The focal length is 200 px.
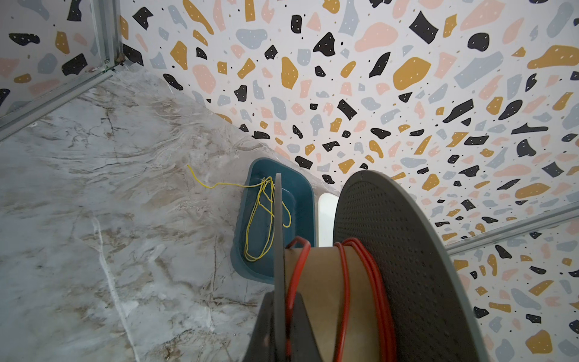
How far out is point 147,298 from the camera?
290 mm

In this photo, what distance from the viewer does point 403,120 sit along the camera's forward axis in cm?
48.7

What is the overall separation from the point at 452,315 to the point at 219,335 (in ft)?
1.098

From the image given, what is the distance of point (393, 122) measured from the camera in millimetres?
496

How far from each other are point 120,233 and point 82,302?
8.9cm

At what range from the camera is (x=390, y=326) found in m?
0.110

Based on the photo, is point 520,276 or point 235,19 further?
point 520,276

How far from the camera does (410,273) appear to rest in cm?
9.6

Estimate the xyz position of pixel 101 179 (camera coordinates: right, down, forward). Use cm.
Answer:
(-30.0, -1.8, 33.0)

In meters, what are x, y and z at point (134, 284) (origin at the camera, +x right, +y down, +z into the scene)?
(-0.216, 0.125, 0.290)

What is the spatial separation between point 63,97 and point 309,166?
1.807 ft

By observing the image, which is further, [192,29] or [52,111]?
[192,29]

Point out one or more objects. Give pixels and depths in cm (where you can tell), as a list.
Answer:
- blue tray [301, 200]: 50.4 cm
- thin yellow-green wire [260, 220]

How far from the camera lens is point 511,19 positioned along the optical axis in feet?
1.116

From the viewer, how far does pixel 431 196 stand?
2.097ft

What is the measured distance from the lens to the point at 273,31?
402 mm

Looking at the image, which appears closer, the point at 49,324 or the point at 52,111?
the point at 49,324

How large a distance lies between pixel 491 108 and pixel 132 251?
2.401 ft
